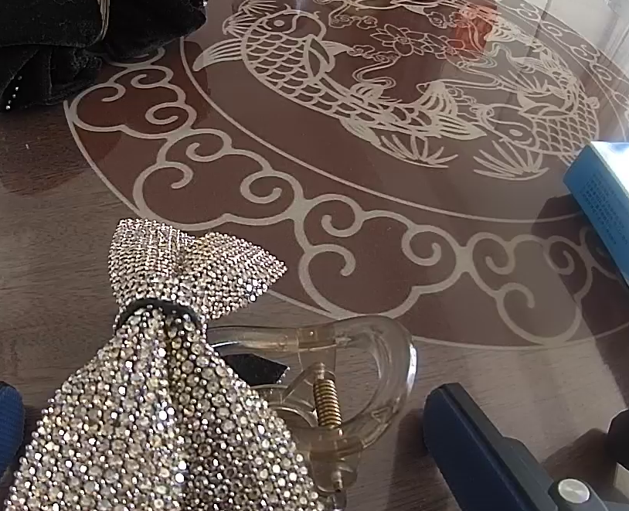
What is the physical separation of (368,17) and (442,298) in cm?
18.4

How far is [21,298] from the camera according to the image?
12.0cm

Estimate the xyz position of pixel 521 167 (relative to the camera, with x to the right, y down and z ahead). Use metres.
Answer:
(0.091, -0.037, 0.192)

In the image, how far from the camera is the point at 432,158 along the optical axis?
18.3cm

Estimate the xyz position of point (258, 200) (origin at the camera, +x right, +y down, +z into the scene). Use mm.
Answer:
(-18, -18, 156)

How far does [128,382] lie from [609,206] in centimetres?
17.9

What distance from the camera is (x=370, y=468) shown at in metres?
0.112

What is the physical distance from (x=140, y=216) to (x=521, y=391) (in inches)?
5.19

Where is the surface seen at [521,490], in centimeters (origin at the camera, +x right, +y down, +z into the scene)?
(3.8, 4.0, 7.1)

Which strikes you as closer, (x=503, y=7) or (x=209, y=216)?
(x=209, y=216)

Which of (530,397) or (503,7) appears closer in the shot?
(530,397)

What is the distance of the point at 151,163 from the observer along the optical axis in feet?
0.522

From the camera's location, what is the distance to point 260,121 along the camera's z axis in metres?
0.180

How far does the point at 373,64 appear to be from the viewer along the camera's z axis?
0.718ft

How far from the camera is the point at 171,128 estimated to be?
17.1cm

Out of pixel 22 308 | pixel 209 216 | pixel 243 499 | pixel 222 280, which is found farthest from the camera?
pixel 209 216

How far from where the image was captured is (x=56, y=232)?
136 millimetres

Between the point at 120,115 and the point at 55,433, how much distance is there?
0.147 metres

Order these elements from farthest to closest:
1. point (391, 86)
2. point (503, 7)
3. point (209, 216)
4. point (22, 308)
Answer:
point (503, 7) > point (391, 86) > point (209, 216) > point (22, 308)

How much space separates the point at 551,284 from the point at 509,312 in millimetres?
25

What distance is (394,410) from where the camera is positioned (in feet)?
0.390

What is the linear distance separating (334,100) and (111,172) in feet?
0.322

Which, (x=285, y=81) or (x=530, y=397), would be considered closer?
(x=530, y=397)
